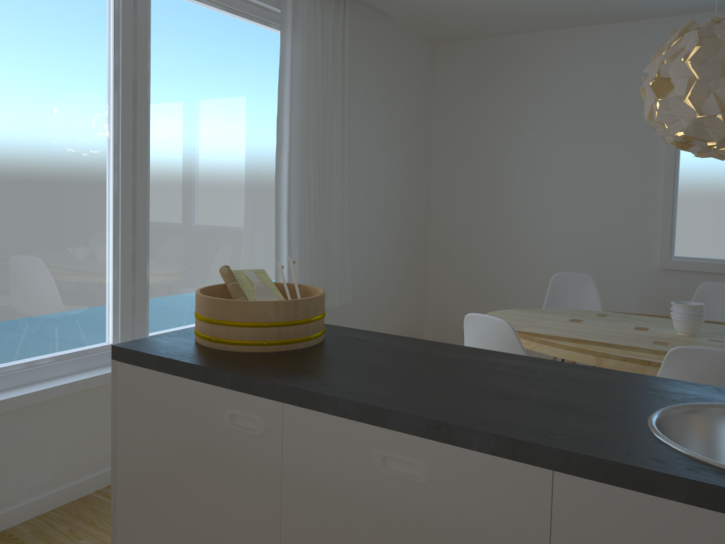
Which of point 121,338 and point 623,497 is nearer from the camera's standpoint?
point 623,497

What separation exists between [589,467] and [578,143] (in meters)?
4.21

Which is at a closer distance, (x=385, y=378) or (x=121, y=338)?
(x=385, y=378)

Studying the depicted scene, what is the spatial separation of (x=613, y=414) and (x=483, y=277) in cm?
414

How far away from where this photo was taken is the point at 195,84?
3.35 meters

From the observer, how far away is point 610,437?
1171 mm

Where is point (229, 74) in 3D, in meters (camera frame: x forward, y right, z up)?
(3.55, -0.75, 1.12)

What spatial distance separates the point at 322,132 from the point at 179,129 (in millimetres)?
1021

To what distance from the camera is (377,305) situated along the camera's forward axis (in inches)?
197

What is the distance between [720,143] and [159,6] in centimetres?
271

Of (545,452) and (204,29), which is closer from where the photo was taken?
(545,452)

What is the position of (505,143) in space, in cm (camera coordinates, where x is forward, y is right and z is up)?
(519, 118, 106)

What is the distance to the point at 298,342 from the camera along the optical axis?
1.76 m

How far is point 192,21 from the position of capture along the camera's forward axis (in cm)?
329

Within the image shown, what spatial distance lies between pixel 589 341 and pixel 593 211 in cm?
217

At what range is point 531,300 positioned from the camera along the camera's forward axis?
520cm

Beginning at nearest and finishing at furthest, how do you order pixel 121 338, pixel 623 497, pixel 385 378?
pixel 623 497 < pixel 385 378 < pixel 121 338

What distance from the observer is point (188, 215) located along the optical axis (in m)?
3.40

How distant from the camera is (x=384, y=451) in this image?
1.31 meters

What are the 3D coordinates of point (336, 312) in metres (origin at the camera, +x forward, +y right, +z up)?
(4.51, -0.18, -0.28)

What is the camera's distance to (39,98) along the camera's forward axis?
2.64 meters

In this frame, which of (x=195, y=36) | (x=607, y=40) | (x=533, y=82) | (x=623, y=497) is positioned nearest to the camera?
(x=623, y=497)

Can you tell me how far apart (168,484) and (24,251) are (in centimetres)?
149
